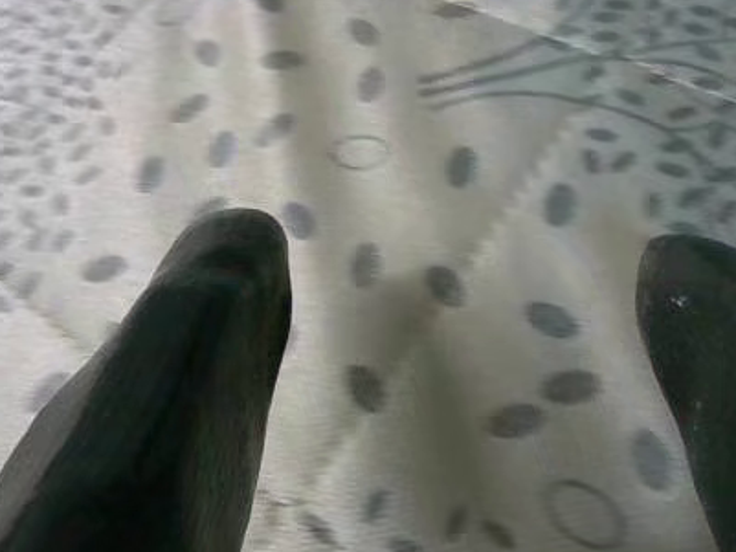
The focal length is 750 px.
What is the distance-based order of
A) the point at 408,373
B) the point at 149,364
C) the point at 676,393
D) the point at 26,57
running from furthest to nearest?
1. the point at 26,57
2. the point at 408,373
3. the point at 676,393
4. the point at 149,364

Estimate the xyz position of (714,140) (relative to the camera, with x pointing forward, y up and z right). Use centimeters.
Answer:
(11.8, 2.2, 5.8)

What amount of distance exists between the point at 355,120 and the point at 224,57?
35mm

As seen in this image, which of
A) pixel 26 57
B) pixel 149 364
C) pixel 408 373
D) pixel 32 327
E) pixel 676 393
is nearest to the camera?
pixel 149 364

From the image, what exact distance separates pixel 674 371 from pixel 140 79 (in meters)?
0.12

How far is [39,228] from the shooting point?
0.15 metres

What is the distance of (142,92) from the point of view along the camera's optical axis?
0.16 m

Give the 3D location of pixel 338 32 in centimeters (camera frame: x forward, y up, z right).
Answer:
(14.8, 4.9, -0.6)

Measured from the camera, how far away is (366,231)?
0.424 ft

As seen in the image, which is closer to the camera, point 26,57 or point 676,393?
point 676,393

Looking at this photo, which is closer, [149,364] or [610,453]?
[149,364]

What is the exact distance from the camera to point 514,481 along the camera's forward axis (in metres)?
0.11

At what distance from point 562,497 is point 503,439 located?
0.01m

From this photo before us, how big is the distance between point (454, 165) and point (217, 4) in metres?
0.07

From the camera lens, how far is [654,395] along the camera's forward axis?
0.350 ft

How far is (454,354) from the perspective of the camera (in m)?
0.12

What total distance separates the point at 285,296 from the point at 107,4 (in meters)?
0.10

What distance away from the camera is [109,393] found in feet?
0.22

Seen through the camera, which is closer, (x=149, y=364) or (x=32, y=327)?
(x=149, y=364)

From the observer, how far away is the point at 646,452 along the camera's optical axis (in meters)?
0.10

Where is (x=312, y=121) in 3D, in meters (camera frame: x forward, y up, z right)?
(0.141, 0.029, -0.010)

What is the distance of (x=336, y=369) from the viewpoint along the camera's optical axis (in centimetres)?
12.2

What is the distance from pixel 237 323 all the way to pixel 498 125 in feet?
0.23
